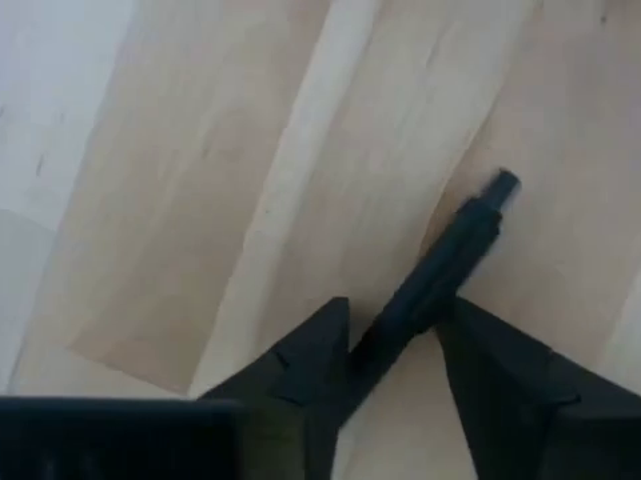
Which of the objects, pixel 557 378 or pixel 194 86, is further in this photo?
pixel 194 86

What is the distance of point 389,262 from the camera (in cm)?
9.2

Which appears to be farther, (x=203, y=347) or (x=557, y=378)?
(x=203, y=347)

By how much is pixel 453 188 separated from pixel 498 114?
18 millimetres

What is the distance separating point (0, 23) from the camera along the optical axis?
96mm

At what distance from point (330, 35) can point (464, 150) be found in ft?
0.119

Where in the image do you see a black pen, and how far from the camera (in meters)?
(456, 256), 0.086 meters

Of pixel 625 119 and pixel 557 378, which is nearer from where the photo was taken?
pixel 557 378

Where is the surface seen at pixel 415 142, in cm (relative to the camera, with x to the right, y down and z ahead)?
(2.0, -2.0, 8.9)

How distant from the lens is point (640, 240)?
3.40 inches

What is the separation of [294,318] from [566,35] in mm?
81

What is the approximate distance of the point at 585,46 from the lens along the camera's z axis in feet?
0.275

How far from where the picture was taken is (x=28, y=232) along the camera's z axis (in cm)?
10.0

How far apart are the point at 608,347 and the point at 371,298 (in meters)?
0.052

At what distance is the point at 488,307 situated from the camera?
91mm

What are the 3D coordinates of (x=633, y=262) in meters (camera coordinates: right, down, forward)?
(0.066, 0.005, 0.087)

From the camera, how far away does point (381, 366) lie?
3.61 inches

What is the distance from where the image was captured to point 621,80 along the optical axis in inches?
3.29
